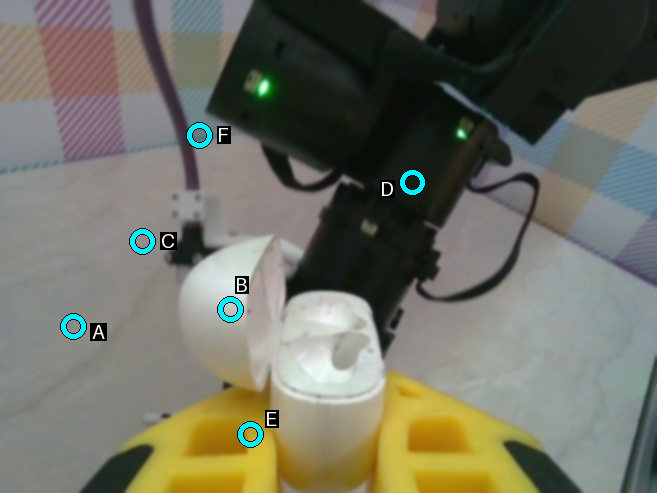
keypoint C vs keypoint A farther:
keypoint C
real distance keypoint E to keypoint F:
0.733 m
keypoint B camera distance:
0.064 m
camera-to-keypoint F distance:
0.727 m
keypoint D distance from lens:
0.177 m
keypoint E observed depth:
0.065 m
